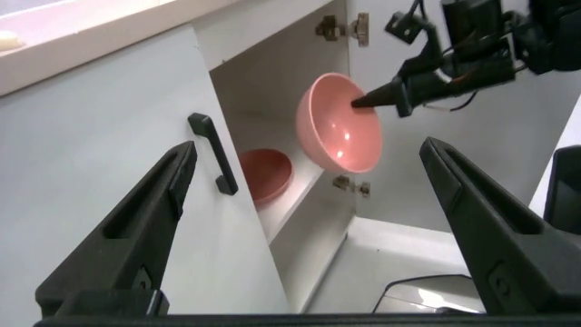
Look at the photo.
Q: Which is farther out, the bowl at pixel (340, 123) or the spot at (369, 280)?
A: The spot at (369, 280).
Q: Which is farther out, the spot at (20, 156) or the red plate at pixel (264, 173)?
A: The red plate at pixel (264, 173).
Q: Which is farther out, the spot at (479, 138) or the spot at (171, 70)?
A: The spot at (479, 138).
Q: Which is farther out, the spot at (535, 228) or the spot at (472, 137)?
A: The spot at (472, 137).
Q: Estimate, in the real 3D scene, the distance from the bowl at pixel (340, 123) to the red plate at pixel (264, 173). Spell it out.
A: Twenty centimetres.
